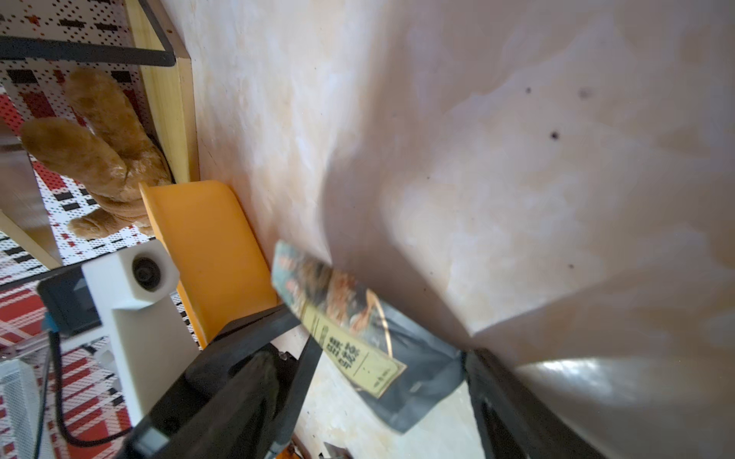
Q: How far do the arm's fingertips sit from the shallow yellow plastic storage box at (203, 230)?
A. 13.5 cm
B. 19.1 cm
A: B
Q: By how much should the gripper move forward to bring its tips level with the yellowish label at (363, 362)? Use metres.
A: 0.011 m
